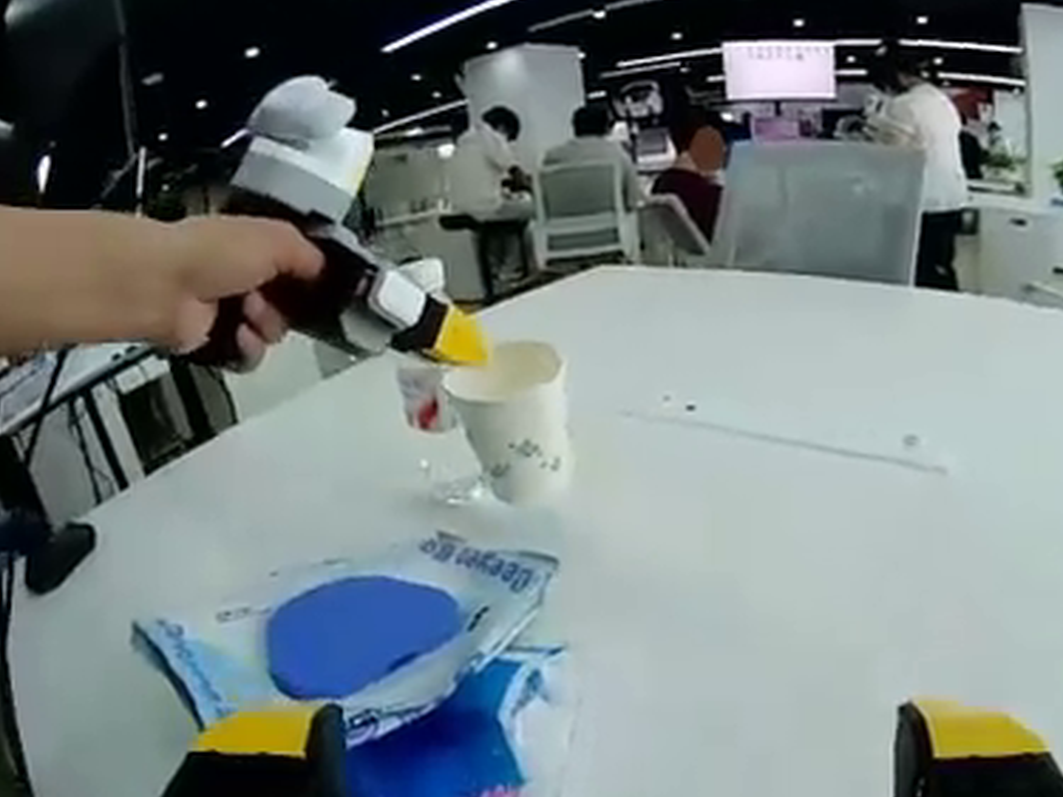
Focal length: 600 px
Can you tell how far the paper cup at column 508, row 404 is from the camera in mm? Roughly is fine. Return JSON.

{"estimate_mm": 329}

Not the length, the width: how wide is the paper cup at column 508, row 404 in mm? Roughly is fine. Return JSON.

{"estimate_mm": 60}

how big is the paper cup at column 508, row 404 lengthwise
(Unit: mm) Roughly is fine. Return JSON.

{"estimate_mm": 94}

